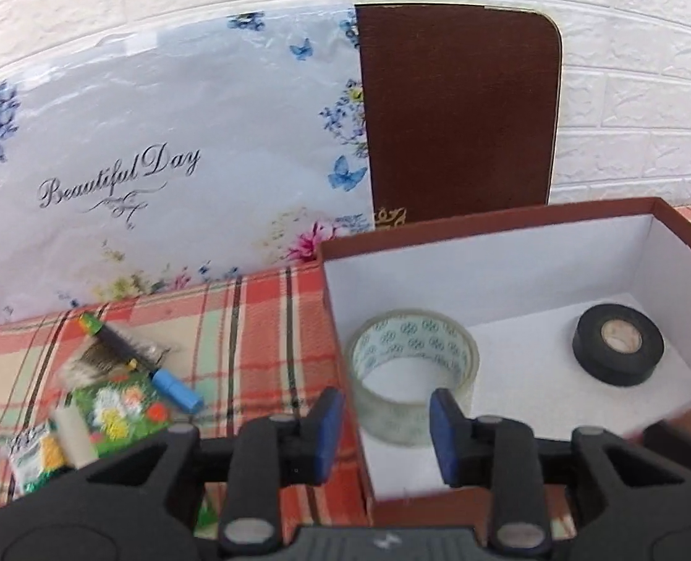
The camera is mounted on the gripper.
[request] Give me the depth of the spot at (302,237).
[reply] Somewhere near 0.454 meters.
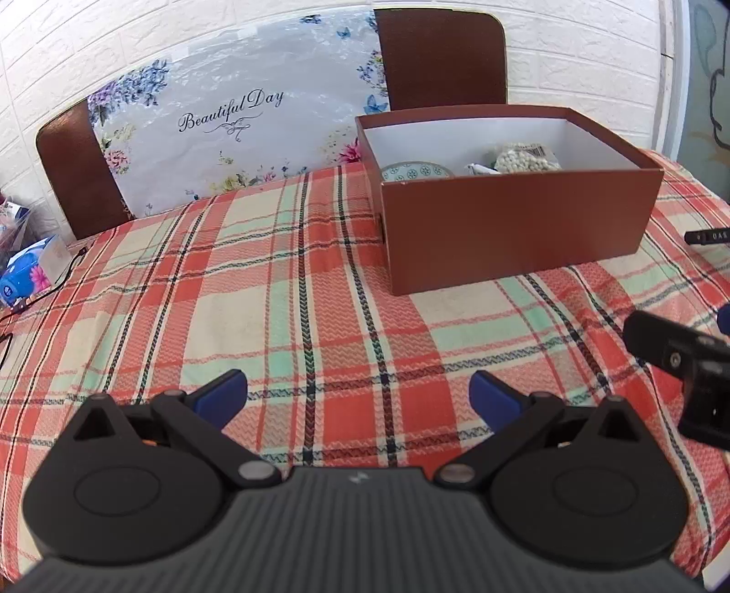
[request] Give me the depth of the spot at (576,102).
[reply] Somewhere near 0.481 meters.
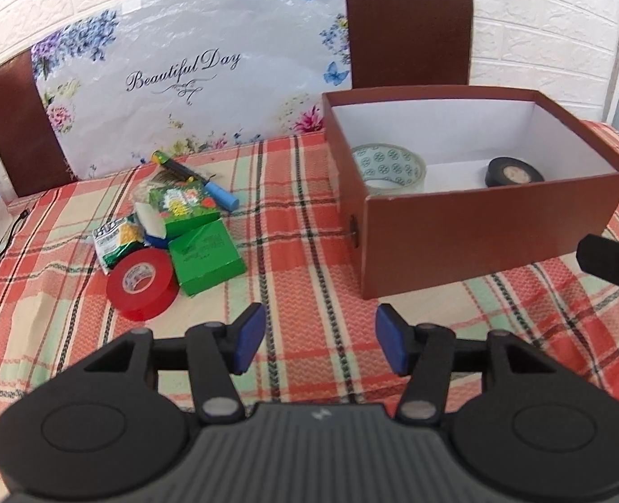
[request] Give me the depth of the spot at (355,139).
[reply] Somewhere near 0.343 meters.
